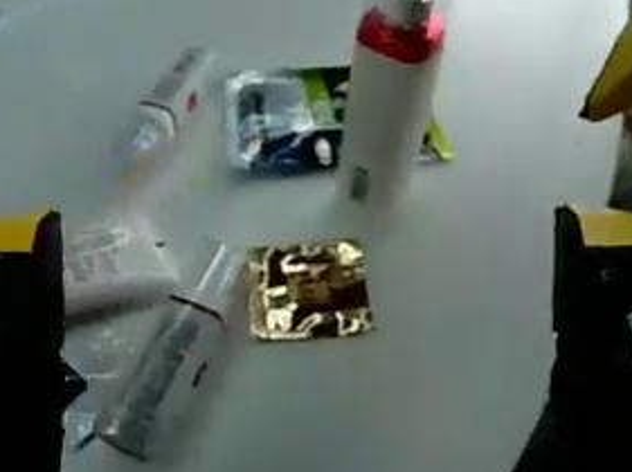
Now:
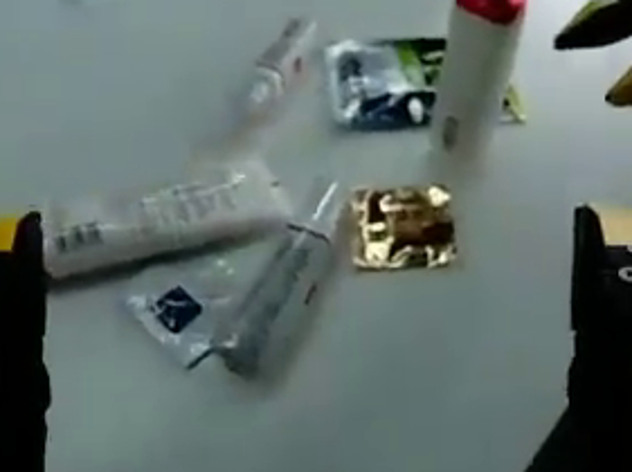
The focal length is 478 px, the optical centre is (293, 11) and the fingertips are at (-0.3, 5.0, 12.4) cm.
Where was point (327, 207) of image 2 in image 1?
[214, 276]
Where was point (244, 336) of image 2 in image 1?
[125, 422]
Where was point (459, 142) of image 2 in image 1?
[371, 191]
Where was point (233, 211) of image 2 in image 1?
[115, 275]
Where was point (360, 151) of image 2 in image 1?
[261, 201]
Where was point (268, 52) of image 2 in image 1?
[158, 89]
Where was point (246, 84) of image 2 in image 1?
[132, 127]
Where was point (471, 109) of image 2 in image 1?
[382, 152]
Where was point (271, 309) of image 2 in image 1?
[153, 393]
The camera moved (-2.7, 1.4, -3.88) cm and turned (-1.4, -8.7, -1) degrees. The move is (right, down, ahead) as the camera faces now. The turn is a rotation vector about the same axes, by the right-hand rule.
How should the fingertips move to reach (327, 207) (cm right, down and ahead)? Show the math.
Match in image 1: (214, 276)
Lens distortion: too large to triangulate
Estimated depth ≈ 25.3 cm
Right of the camera ≈ 1.9 cm
Down from the camera ≈ 11.1 cm
Offset = (right, down, depth) − fingertips = (1.9, 11.1, 25.3) − (-0.3, 5.0, 12.4) = (2.2, 6.1, 12.9) cm
If I closed now, would that point be between the fingertips? no
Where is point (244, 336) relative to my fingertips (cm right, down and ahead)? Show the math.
Match in image 1: (125, 422)
Lens distortion: too large to triangulate
Estimated depth ≈ 18.0 cm
Right of the camera ≈ -2.2 cm
Down from the camera ≈ 14.7 cm
Offset = (right, down, depth) − fingertips = (-2.2, 14.7, 18.0) − (-0.3, 5.0, 12.4) = (-1.9, 9.7, 5.6) cm
If I closed now, would that point be between the fingertips? no
